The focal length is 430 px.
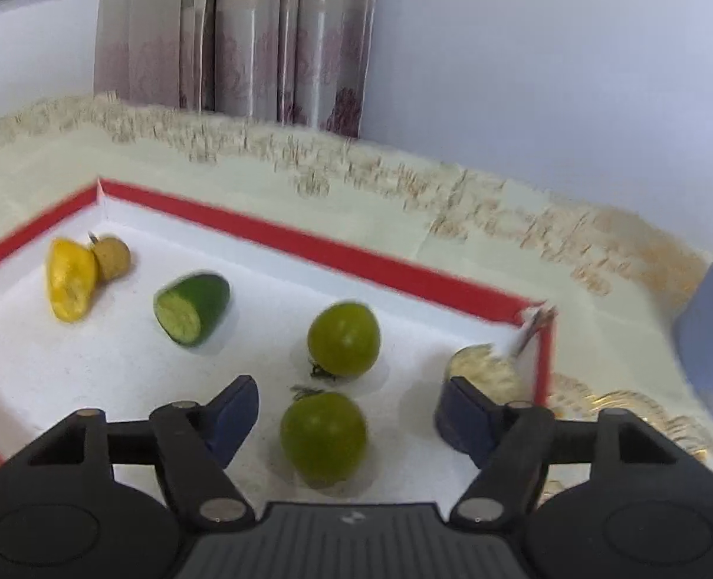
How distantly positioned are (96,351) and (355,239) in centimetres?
18.5

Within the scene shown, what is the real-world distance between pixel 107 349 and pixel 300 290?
11.5 centimetres

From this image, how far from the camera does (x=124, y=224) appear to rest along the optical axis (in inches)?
11.31

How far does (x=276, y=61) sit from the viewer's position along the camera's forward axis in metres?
0.813

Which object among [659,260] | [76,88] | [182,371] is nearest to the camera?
[182,371]

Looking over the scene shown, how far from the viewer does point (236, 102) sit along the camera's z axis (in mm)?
789

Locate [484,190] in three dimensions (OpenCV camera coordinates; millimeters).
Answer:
(122, -94, 400)

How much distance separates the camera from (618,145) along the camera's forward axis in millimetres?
782

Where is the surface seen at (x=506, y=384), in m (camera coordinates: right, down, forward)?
(0.063, 0.040, 0.173)

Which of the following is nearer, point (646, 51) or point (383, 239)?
point (383, 239)

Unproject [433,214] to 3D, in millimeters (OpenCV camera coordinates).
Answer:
(63, -61, 350)

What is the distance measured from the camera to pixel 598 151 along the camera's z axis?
820 millimetres

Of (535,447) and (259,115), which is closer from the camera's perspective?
(535,447)

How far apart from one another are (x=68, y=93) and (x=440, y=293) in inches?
37.63

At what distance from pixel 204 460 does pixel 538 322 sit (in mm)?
188

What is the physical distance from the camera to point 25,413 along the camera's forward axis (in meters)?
0.163

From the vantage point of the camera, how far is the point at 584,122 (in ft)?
2.665

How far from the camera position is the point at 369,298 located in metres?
0.246

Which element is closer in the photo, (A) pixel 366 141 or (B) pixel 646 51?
(B) pixel 646 51

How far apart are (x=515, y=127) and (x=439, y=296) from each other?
33.55 inches

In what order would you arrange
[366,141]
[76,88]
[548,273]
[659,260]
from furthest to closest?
[366,141] → [76,88] → [659,260] → [548,273]

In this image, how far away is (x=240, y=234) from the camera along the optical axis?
0.853ft

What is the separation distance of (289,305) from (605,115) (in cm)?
85.8
